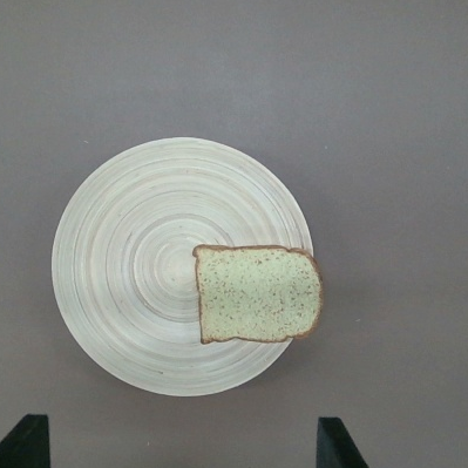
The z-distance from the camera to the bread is 514 millimetres.
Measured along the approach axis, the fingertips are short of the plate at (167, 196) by 373 millimetres.
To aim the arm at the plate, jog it 44 millimetres left and 96 millimetres up.
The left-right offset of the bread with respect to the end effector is 63 millimetres right.
